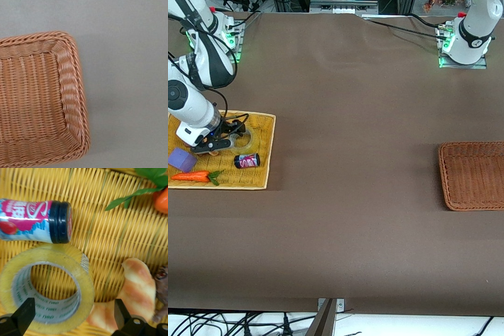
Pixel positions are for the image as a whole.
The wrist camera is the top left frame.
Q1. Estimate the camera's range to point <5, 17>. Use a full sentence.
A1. The estimated depth of point <5, 17> from the camera is 524 mm.

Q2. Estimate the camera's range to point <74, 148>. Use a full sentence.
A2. The estimated depth of point <74, 148> from the camera is 527 mm.

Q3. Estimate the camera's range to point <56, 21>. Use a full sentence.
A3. The estimated depth of point <56, 21> from the camera is 546 mm.

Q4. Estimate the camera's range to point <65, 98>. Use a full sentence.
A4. The estimated depth of point <65, 98> from the camera is 548 mm.

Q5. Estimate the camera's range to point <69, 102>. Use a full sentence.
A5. The estimated depth of point <69, 102> from the camera is 542 mm.

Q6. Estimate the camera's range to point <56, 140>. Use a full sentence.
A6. The estimated depth of point <56, 140> from the camera is 553 mm.

